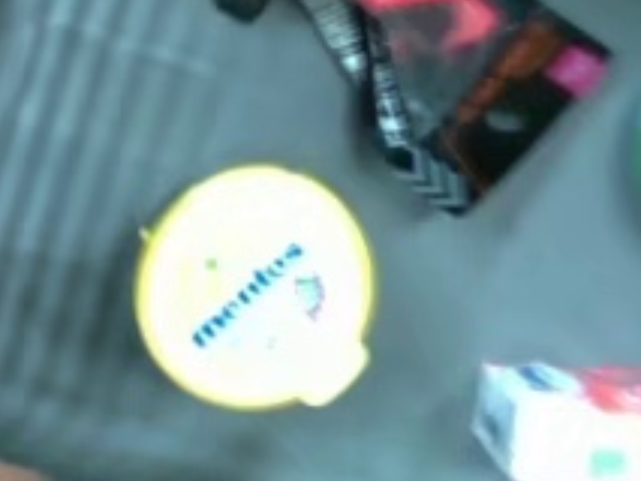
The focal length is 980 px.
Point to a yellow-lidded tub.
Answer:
[254, 284]

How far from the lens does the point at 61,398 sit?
12.78 inches

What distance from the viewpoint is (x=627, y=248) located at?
1.071 feet

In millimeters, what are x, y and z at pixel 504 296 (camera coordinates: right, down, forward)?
(62, 19, 326)

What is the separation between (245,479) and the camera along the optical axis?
33.1cm

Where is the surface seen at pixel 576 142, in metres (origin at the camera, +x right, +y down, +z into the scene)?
(0.086, -0.033, 0.320)

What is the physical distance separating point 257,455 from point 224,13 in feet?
0.473

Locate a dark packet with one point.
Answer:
(410, 22)

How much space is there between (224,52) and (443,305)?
109 millimetres

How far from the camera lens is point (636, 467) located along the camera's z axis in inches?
11.11

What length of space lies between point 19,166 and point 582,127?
181 millimetres

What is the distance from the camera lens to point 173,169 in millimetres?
314

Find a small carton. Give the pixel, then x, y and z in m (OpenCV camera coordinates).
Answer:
(621, 428), at (0.088, 0.055, 0.280)

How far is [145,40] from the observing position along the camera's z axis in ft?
1.011

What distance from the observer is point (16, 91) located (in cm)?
30.8

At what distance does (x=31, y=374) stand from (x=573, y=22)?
0.208 meters

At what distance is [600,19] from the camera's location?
313 millimetres
